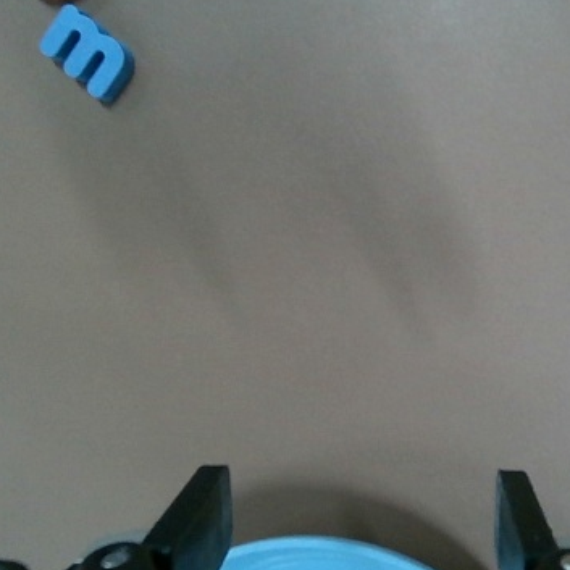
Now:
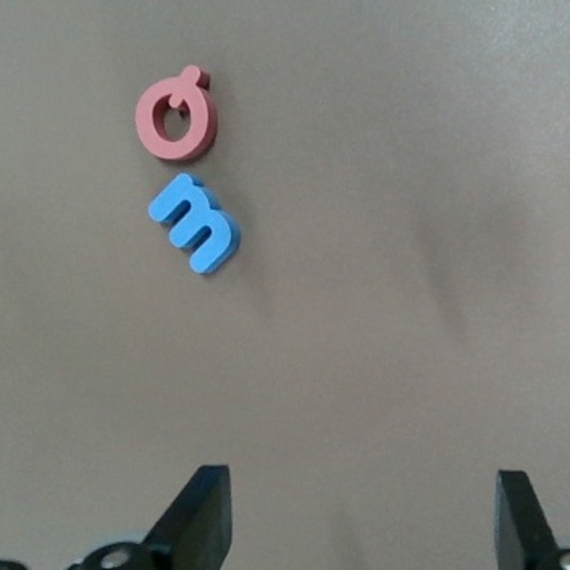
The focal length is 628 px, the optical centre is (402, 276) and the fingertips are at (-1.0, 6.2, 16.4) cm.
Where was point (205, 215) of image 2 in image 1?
[95, 40]
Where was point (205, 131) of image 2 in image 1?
out of view
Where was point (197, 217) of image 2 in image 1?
[88, 44]
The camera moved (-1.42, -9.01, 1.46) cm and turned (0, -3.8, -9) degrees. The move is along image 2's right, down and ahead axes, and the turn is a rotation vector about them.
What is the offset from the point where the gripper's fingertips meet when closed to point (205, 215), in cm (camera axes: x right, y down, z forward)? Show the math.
Match in image 1: (95, 40)
Lens distortion: small
Corrected for the turn = (95, 40) rotated by (0, 3.8, 9) degrees = (184, 6)
Disparity in y = 6 - 215 = -209 px
Pixels from centre = 6 - 276 = -270 px
Depth = (focal length * move down - pixels from centre * move ahead) / disparity = (628 * (-9.01) - (-270) * 1.46) / (-209) = (-5658.28 - (-394.2)) / (-209) = -5264.08 / (-209) = 25.2 cm
Right of the camera = (x - centre x) * depth / focal length = (205 - 402) * 25.2 / 628 = -7.9 cm
Down from the camera = (y - centre y) * depth / focal length = (215 - 276) * 25.2 / 628 = -2.4 cm
Offset = (right, down, depth) - fingertips = (-7.9, -2.4, 25.2) - (-1.0, 6.2, 16.4) = (-6.9, -8.6, 8.8) cm
Would closing now pinch that exact spot? no
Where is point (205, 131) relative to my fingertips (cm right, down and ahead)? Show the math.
Match in image 1: out of view, so can't triangulate
Depth ~ 24.7 cm
Right of the camera = (x - centre x) * depth / focal length = (205 - 402) * 24.7 / 628 = -7.7 cm
Down from the camera = (y - centre y) * depth / focal length = (131 - 276) * 24.7 / 628 = -5.7 cm
Offset = (right, down, depth) - fingertips = (-7.7, -5.7, 24.7) - (-1.0, 6.2, 16.4) = (-6.7, -11.9, 8.3) cm
Would closing now pinch that exact spot? no
